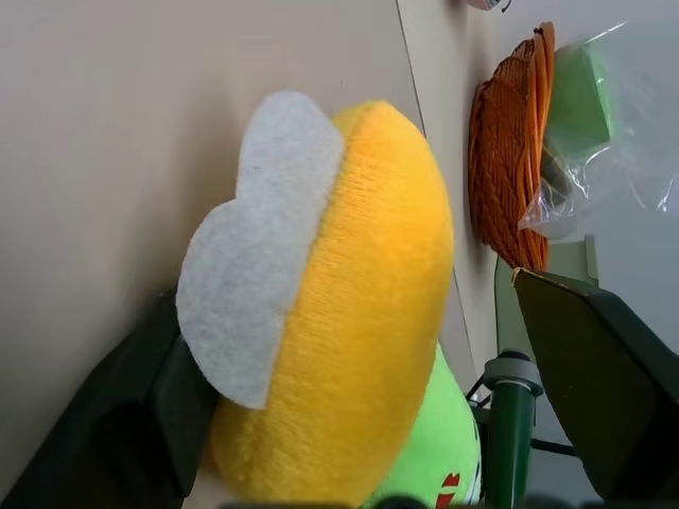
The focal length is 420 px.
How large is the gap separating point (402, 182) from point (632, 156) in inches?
14.83

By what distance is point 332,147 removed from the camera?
81 millimetres

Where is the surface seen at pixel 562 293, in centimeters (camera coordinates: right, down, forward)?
(4.4, 0.7, 8.1)

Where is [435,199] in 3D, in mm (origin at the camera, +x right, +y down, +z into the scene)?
(22, -13, 93)

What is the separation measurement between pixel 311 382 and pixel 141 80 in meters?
0.064

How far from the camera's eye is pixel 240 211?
0.065m

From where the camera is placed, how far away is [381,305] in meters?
0.079

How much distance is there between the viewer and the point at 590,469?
7.3 cm

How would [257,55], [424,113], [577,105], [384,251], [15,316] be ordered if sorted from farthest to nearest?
[577,105]
[424,113]
[257,55]
[384,251]
[15,316]

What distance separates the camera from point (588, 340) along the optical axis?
7.3 cm

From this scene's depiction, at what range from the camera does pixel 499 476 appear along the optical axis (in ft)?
0.800

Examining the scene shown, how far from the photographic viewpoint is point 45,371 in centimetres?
6.3

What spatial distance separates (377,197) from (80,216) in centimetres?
5.2

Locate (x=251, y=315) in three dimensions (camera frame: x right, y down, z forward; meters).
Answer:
(-0.013, 0.009, 0.065)

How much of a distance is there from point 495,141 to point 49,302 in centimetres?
37.6

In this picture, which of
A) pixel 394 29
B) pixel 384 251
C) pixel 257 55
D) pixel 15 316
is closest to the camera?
pixel 15 316

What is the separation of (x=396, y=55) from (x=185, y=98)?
14.9 centimetres

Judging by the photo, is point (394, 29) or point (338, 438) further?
point (394, 29)

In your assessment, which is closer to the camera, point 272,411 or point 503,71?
point 272,411

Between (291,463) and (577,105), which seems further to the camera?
(577,105)

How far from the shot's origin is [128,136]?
75mm

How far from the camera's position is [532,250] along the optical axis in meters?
0.387

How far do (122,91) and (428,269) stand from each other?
6.8 centimetres
